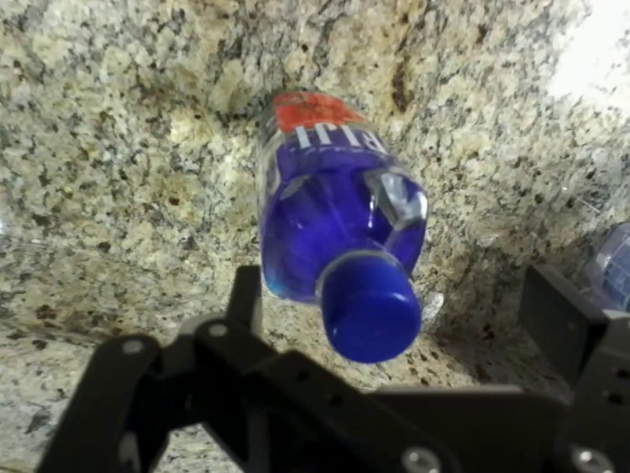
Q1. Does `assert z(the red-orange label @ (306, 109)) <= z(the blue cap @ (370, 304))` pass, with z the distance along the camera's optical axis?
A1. No.

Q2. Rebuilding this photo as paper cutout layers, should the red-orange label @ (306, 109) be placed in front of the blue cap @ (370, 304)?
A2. No.

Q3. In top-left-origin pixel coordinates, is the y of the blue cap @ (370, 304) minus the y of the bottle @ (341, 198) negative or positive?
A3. Positive.

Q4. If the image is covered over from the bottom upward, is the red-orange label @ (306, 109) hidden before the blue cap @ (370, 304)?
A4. No.

